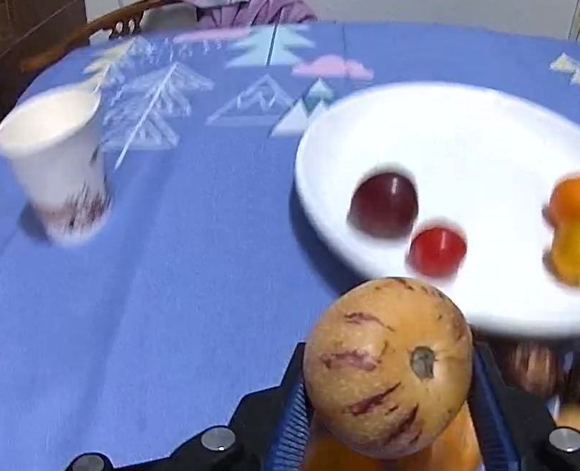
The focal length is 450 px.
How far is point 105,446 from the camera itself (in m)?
0.181

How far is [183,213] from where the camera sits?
0.296 meters

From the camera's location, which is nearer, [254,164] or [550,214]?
[550,214]

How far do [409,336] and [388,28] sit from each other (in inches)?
21.49

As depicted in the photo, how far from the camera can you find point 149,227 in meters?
0.287

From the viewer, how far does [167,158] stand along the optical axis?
13.56 inches

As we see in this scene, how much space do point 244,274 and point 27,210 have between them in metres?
0.191

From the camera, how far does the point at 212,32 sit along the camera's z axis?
0.539 metres

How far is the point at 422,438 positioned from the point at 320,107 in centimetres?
34.6

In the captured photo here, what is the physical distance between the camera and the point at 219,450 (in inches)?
2.97

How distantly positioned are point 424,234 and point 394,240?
3.3 centimetres

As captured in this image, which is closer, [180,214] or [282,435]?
[282,435]

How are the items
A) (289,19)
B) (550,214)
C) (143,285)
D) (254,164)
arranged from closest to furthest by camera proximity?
(143,285), (550,214), (254,164), (289,19)

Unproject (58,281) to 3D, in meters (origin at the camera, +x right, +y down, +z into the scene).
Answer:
(-0.149, 0.027, 0.253)

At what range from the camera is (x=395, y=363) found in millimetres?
91

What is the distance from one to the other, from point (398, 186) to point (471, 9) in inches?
52.68

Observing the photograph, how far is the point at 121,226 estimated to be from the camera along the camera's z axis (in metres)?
0.289

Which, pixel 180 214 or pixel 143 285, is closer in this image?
pixel 143 285

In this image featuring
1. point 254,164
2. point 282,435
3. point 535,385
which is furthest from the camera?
point 254,164

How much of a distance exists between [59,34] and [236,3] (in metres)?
0.534

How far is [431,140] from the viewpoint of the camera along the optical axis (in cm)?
34.1

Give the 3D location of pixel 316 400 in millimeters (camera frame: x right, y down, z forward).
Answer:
(5, 37, 96)

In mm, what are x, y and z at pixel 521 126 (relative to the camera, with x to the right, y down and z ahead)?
(197, -97, 339)
